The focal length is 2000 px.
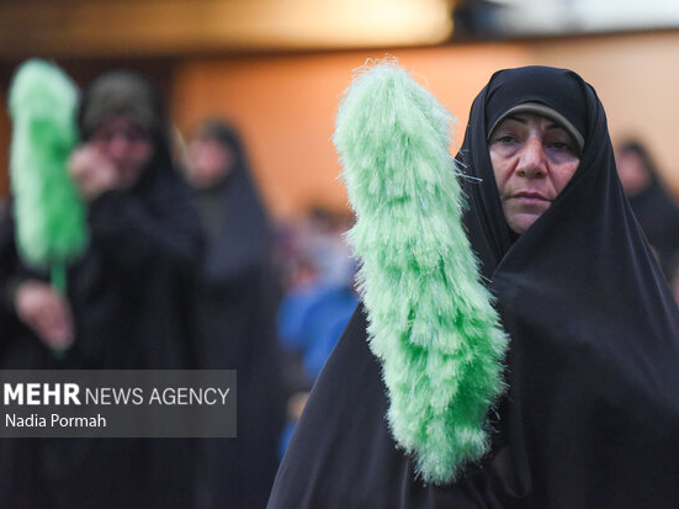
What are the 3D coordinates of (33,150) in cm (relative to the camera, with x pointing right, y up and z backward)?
(-99, 34, -649)

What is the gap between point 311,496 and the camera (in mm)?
3354

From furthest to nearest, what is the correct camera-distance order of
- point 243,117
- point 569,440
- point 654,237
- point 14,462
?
point 243,117
point 654,237
point 14,462
point 569,440

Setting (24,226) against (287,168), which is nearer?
(24,226)

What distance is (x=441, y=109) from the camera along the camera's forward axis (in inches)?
137

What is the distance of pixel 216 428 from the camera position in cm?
711

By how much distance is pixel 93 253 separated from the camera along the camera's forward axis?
6.47 m

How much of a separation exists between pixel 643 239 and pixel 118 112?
11.6 ft

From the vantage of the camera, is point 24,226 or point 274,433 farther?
point 274,433

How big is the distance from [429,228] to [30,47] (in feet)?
75.4

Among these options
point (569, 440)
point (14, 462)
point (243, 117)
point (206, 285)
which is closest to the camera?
point (569, 440)

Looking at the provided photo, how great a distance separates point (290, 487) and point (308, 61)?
21.8 meters

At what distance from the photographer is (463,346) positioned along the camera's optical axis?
3173mm

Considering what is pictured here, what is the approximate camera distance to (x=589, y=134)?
366 centimetres

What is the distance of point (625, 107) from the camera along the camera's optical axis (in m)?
22.9

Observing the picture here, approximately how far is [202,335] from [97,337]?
2.73 ft

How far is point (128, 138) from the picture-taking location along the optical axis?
23.0 ft

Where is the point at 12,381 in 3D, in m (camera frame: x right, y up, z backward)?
(-1.02, -0.40, -6.26)

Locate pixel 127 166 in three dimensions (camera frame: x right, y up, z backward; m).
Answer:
(-0.74, 0.30, -6.97)

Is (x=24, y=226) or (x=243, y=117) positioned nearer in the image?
(x=24, y=226)

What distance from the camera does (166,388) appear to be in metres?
6.54

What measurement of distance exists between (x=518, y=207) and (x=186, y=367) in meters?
3.28

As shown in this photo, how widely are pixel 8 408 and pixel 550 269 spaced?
3235mm
